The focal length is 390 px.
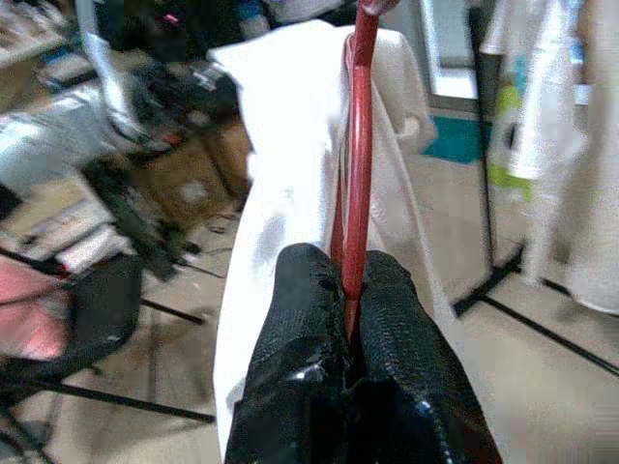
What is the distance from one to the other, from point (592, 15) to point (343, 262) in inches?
31.31

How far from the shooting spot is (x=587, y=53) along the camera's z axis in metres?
0.64

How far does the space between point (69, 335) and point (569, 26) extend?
113.9 centimetres

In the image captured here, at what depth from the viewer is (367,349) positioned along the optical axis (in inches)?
2.49

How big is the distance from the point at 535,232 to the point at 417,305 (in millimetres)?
801

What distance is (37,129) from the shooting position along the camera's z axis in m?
0.33

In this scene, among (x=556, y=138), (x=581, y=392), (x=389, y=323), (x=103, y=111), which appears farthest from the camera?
(x=581, y=392)

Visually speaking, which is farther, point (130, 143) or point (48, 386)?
point (48, 386)

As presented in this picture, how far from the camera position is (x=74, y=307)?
1.01 meters

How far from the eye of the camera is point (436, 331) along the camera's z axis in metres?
0.07

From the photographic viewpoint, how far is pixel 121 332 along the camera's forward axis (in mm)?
889

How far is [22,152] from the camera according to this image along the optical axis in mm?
327

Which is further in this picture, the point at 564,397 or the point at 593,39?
the point at 564,397

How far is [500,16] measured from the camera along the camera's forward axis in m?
0.78

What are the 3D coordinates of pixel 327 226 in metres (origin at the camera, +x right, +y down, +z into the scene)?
(0.005, 0.000, 0.109)

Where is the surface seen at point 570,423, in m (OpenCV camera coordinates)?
(0.544, 0.410, 0.814)

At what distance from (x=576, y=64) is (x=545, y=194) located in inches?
8.33

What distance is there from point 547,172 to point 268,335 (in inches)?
26.90

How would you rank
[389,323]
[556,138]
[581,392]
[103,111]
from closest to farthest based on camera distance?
[389,323], [103,111], [556,138], [581,392]

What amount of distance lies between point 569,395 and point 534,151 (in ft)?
1.92

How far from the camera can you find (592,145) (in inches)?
26.44

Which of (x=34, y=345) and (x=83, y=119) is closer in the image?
(x=83, y=119)

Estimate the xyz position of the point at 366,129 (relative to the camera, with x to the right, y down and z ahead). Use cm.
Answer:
(1.2, -2.2, 8.6)
